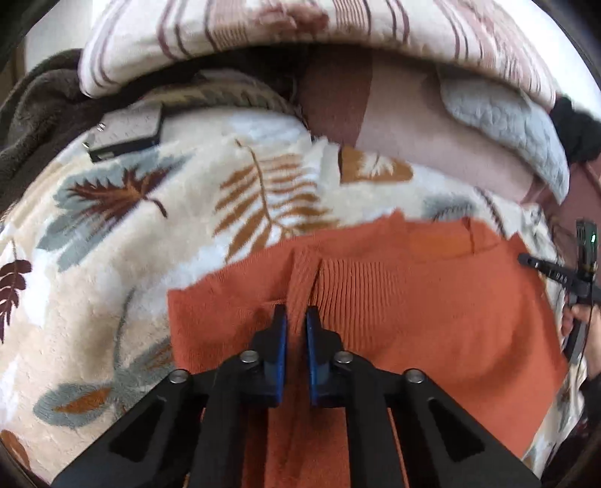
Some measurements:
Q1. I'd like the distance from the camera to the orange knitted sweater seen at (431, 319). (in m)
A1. I'd estimate 0.142 metres.

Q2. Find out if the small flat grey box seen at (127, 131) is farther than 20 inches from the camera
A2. No.

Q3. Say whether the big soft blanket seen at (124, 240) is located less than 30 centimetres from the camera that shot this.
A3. Yes.

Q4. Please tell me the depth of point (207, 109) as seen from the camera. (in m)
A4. About 0.233 metres.

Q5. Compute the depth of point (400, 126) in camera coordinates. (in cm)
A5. That's 30.9 centimetres.

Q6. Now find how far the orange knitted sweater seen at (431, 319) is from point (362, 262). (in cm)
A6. Roughly 6.9 centimetres in a straight line.

